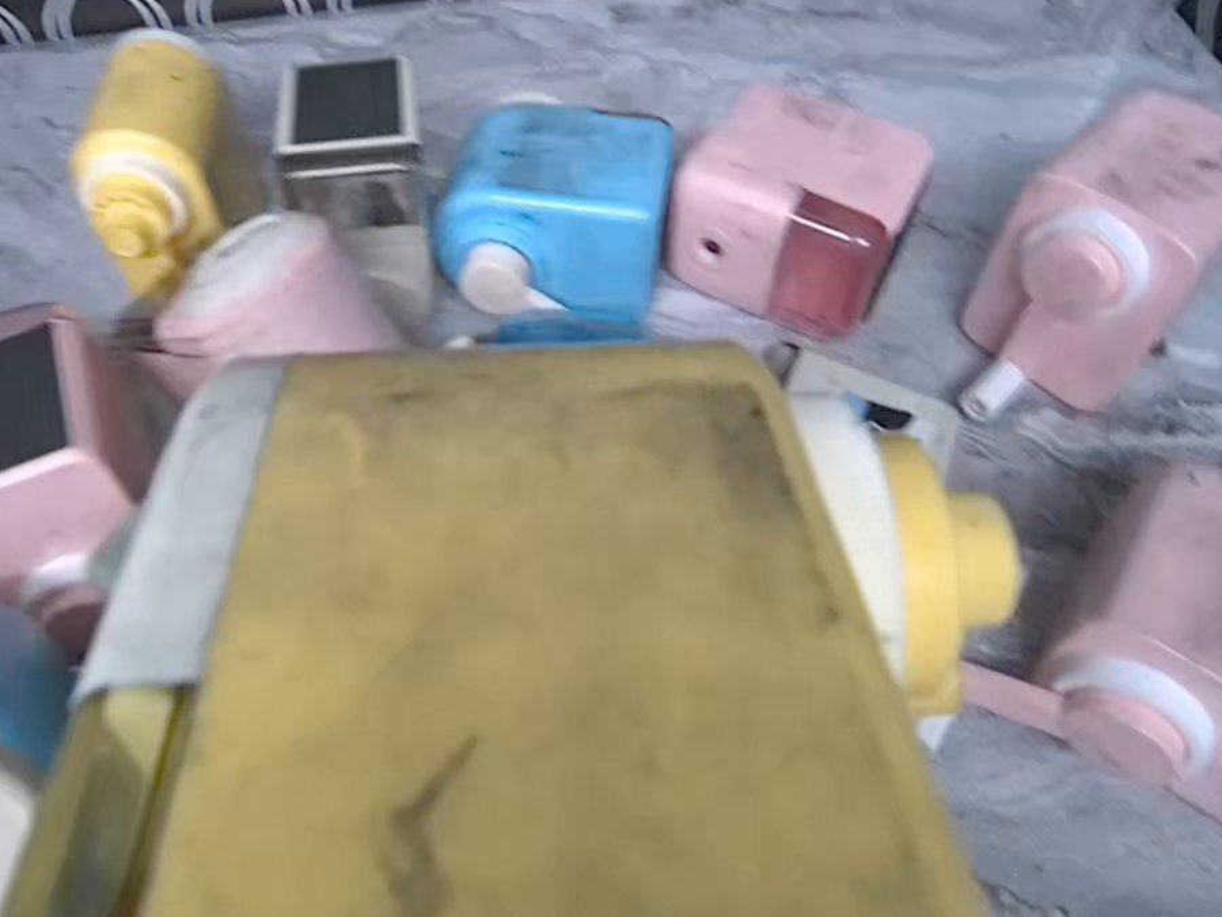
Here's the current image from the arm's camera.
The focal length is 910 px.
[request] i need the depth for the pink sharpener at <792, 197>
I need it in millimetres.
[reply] That's 320 mm.
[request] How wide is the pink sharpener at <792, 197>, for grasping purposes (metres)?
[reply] Looks like 0.078 m.
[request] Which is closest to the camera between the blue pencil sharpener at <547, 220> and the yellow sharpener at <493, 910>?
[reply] That would be the yellow sharpener.
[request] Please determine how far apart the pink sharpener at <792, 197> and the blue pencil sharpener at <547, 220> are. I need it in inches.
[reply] The distance is about 3.4 in.
